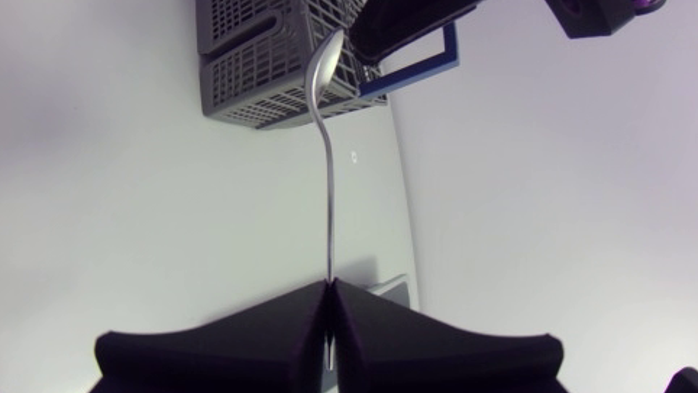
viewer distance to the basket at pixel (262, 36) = 0.226 m
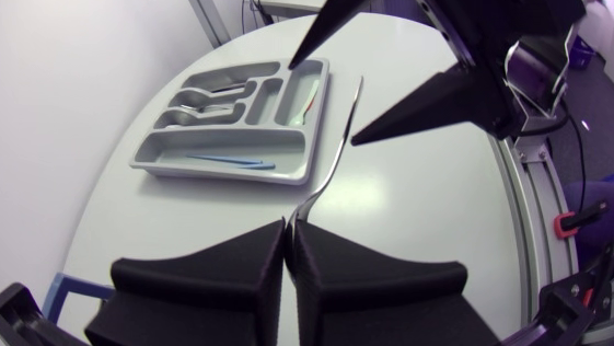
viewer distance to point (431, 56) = 0.441 m
